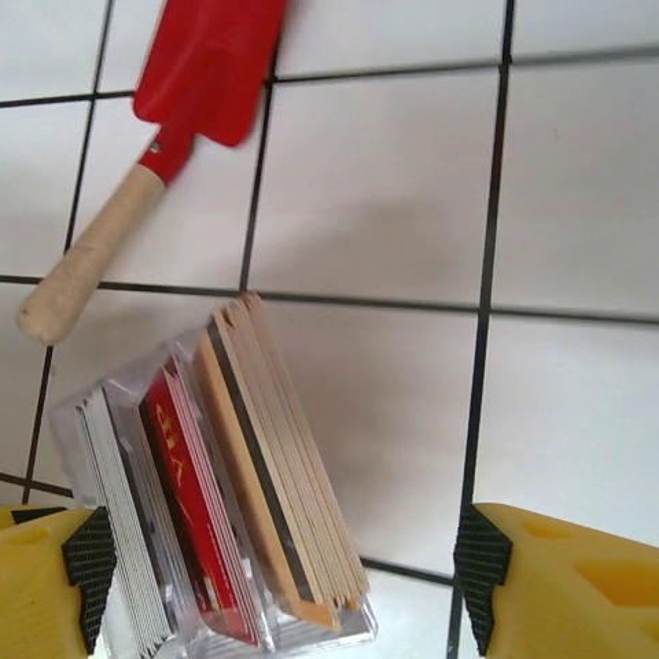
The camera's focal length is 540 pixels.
Input: What is the separation between the fingertips and the red cards located at 183,508?
[A] 9.4 cm
[B] 15.8 cm
[C] 5.5 cm
[D] 26.8 cm
Output: A
Input: What is the separation between the fingertips and the box located at 91,408?
[A] 27.5 cm
[B] 11.8 cm
[C] 42.0 cm
[D] 18.0 cm
Output: B
Input: What is the separation between the fingertips and the wooden handle located at 94,258?
[A] 28.2 cm
[B] 17.2 cm
[C] 10.4 cm
Output: B
